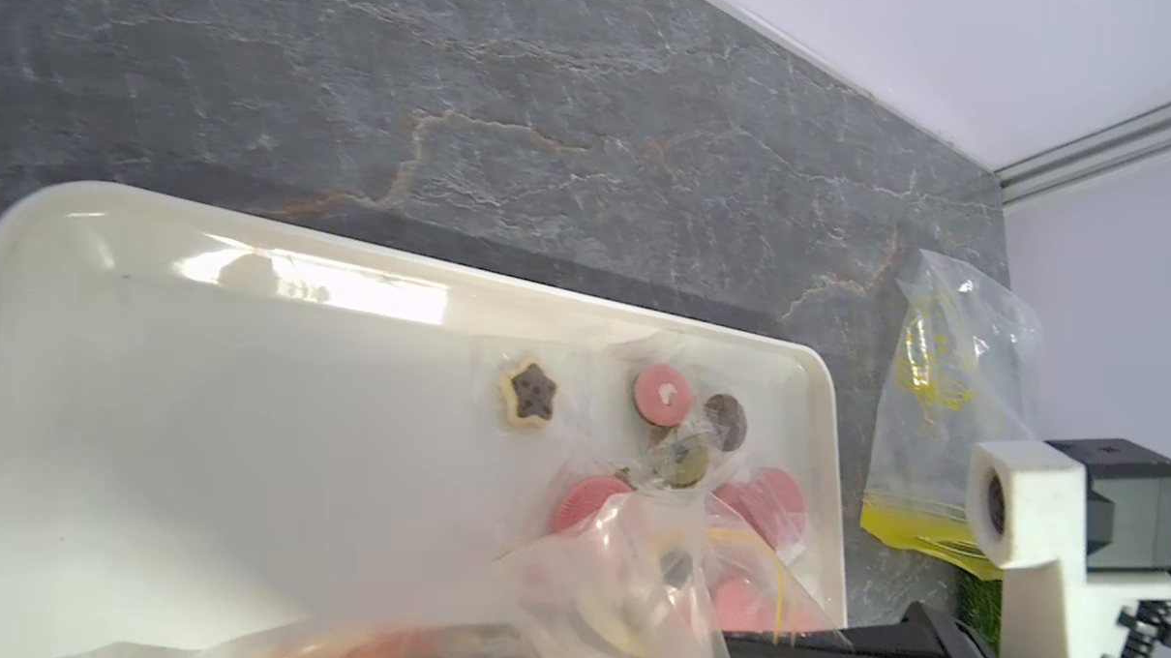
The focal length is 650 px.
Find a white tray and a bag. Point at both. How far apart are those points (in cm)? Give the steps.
White tray: at (152, 477), depth ≈ 21.0 cm
Bag: at (959, 380), depth ≈ 46.4 cm
Offset in the image plane ≈ 39.6 cm
Depth offset = 46.4 - 21.0 = 25.4 cm
Total distance = sqrt(offset in the image plane^2 + depth offset^2) = sqrt(39.6^2 + 25.4^2) = 47.0 cm
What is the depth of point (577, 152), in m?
0.337
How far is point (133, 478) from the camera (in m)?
0.207
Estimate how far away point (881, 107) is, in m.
0.532
